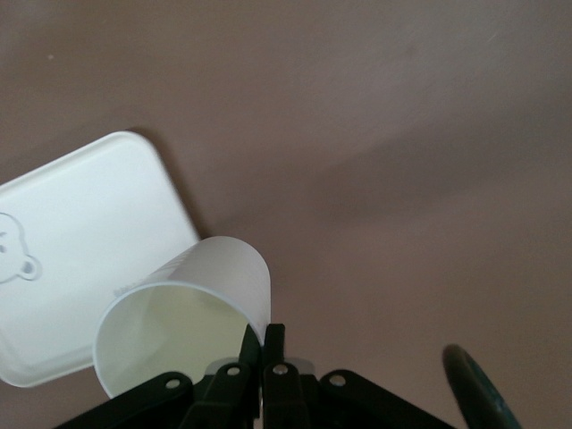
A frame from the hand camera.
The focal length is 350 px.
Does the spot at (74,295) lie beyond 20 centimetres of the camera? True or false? true
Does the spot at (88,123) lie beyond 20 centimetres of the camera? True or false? true
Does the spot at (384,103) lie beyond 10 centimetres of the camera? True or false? true
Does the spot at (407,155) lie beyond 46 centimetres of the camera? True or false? false
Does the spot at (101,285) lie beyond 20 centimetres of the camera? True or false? true
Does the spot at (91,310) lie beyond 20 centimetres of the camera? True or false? true
